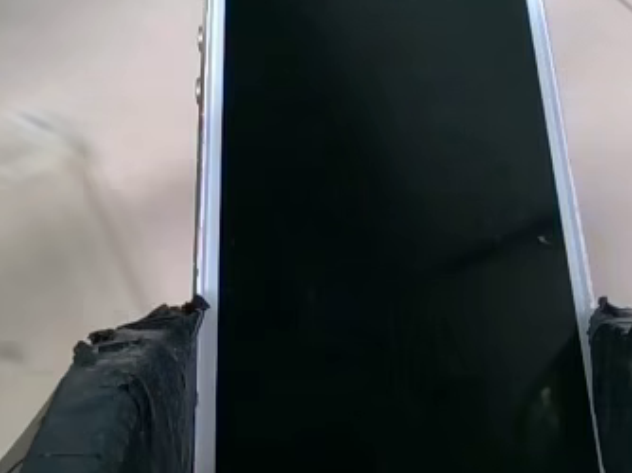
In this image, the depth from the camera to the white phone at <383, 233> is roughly 10.8 centimetres.
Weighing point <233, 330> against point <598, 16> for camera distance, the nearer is point <233, 330>.
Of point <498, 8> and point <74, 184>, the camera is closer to point <498, 8>.
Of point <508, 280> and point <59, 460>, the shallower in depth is point <59, 460>.
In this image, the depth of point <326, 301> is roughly 10.3 centimetres.
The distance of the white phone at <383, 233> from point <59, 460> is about 5.9 centimetres.
